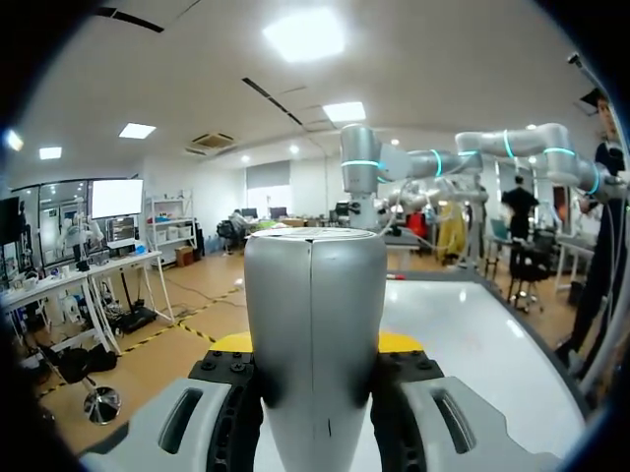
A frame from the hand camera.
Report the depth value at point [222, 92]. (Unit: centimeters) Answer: 192 cm
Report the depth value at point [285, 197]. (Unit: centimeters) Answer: 526 cm
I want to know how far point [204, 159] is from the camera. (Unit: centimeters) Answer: 442 cm
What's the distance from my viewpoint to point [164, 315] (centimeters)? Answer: 163 cm
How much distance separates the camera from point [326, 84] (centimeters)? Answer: 204 cm
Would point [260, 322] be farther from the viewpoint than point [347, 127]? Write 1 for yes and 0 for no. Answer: 0
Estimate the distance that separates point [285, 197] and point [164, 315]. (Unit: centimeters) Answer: 419 cm
